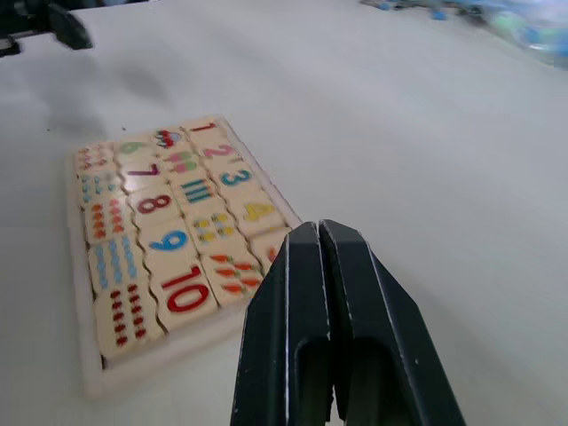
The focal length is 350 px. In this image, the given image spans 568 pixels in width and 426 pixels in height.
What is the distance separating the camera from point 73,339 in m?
0.166

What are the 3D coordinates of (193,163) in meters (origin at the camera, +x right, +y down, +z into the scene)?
(-0.066, -0.032, 0.260)

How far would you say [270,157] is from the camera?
0.270m

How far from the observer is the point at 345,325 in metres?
0.060

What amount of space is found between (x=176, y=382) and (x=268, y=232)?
0.313 ft

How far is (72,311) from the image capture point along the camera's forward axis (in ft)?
0.578

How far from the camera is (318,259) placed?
0.073m

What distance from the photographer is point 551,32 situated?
0.435 metres

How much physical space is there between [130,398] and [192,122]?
0.727ft

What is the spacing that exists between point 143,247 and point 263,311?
6.24 inches

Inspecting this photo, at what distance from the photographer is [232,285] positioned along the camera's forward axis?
0.606 ft

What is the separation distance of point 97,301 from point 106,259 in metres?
0.027

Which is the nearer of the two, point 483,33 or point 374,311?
point 374,311

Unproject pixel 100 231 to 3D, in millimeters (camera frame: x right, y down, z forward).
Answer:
(-111, 16, 213)

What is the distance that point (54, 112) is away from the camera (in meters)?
0.324

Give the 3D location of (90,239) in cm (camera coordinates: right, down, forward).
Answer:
(-11.6, 2.0, 20.9)

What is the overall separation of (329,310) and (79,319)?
0.161 meters

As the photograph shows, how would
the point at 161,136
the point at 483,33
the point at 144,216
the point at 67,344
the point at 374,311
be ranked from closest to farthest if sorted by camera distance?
the point at 374,311 < the point at 67,344 < the point at 144,216 < the point at 161,136 < the point at 483,33

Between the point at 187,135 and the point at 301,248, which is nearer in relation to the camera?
the point at 301,248

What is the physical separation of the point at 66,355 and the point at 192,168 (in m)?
0.143

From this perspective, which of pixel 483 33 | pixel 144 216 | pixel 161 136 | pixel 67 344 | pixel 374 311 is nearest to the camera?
pixel 374 311

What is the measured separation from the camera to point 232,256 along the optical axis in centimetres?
19.9

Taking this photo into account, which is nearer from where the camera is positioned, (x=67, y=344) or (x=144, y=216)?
(x=67, y=344)
